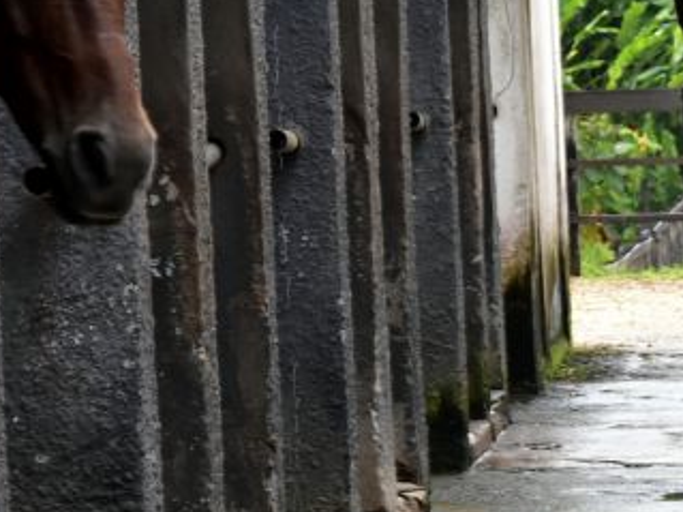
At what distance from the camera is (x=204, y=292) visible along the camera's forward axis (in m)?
13.3

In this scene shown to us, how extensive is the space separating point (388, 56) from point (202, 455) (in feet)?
23.3

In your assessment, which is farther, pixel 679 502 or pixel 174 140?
pixel 679 502

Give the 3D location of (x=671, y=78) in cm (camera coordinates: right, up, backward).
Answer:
(269, 145, -4833)

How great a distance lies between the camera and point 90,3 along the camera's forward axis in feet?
27.3

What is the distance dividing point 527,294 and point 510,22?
1731mm

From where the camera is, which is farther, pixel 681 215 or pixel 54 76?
pixel 681 215

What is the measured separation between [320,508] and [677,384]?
12389 millimetres

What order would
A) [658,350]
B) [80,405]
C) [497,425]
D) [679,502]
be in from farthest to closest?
[658,350] → [497,425] → [679,502] → [80,405]

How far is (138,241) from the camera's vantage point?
39.0 feet

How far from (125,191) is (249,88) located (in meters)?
6.90

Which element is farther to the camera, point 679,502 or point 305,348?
point 679,502

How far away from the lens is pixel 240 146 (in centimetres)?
1497

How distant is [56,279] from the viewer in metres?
11.9

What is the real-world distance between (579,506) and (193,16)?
8030 mm

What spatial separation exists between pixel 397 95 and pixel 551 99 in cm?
1240

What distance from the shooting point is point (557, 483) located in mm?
22250

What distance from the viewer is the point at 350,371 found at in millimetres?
17513

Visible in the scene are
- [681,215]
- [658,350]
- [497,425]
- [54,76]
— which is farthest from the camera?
[681,215]

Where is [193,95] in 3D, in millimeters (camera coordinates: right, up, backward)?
(-327, 356, -13146)

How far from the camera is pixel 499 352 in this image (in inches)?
1019

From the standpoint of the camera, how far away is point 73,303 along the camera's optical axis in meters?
11.9

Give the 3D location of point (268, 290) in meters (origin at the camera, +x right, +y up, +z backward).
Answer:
(-0.19, -0.09, -15.25)
